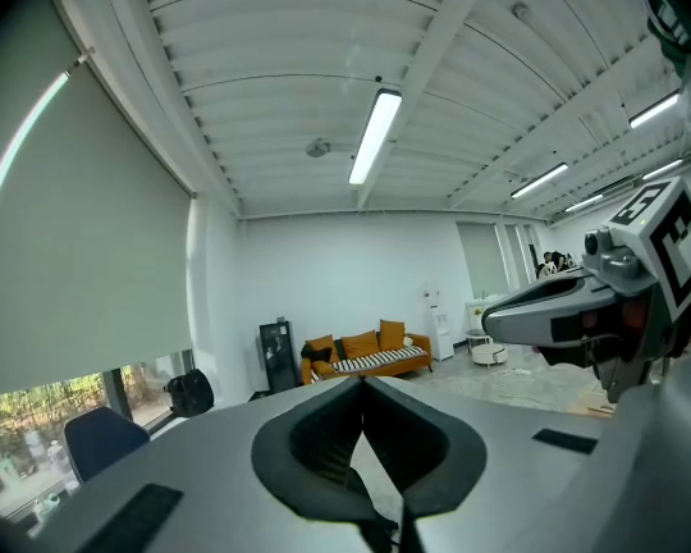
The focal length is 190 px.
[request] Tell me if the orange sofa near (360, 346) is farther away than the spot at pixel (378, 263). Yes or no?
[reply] No
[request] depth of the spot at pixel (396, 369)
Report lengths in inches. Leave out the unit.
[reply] 100.4
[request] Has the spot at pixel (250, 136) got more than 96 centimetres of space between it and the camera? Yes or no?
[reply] Yes
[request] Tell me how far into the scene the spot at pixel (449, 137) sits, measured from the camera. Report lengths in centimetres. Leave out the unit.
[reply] 215.8
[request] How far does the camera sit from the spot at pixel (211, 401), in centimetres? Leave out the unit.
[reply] 159.8
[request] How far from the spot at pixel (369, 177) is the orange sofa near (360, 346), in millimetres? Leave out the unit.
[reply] 2658
